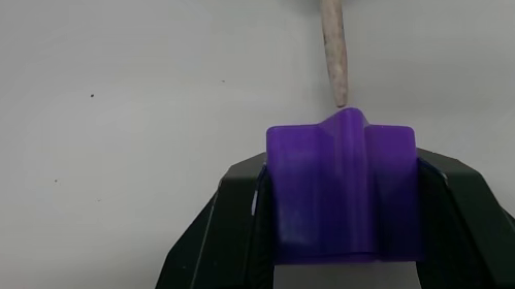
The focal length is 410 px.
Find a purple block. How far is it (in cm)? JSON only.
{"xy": [343, 171], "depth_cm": 7.6}
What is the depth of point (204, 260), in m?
0.062
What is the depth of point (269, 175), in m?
0.082
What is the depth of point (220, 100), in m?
0.108
